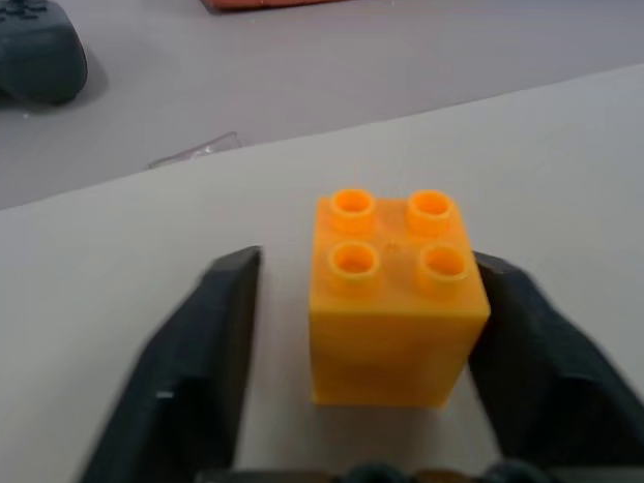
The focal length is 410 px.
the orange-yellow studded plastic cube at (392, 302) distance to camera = 7 centimeters
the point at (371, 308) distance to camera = 7 centimeters
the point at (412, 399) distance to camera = 9 centimeters
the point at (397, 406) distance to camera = 9 centimeters
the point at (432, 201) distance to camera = 9 centimeters
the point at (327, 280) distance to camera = 8 centimeters
